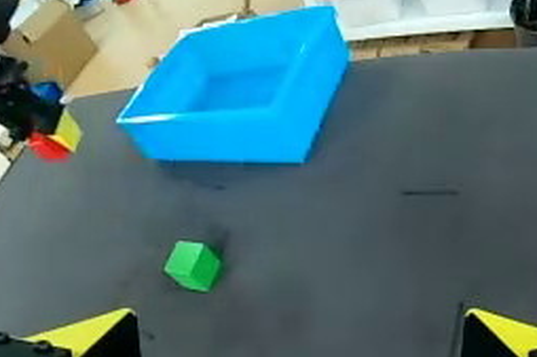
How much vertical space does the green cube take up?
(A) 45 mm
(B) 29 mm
B
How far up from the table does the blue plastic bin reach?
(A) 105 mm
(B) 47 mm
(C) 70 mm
C
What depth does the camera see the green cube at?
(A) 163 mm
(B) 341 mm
B
